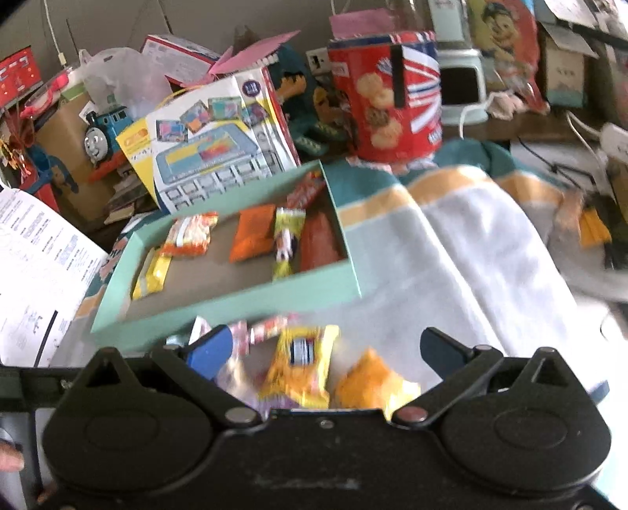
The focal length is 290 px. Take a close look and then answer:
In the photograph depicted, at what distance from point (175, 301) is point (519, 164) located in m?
0.595

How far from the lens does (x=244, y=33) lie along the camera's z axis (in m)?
0.688

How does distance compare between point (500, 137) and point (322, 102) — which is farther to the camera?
point (322, 102)

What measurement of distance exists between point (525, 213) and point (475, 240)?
136mm

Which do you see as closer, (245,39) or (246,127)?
(246,127)

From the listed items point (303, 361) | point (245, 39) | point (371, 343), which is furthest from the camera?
point (245, 39)

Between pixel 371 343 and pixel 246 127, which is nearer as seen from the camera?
pixel 371 343

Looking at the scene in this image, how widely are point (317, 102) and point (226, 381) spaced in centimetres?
65.1

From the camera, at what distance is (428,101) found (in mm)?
408

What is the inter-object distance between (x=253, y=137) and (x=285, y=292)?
303 mm

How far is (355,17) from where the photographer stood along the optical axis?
19.41 inches

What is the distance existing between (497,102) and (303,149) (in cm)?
48.3

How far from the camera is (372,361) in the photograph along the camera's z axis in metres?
0.244

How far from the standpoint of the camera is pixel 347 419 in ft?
0.181

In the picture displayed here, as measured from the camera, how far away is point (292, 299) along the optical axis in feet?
1.003

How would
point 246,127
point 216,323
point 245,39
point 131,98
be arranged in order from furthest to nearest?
point 245,39
point 131,98
point 246,127
point 216,323

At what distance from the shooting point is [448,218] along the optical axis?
0.366 metres

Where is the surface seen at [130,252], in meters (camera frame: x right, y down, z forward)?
(-0.362, -0.013, 0.453)

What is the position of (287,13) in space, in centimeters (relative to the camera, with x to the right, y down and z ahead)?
(-12.0, -76.1, 66.2)

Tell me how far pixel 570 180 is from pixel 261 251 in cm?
56.0

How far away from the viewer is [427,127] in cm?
44.0

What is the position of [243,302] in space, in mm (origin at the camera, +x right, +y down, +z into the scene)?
(-88, 46, 298)

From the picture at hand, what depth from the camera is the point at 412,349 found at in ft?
0.851
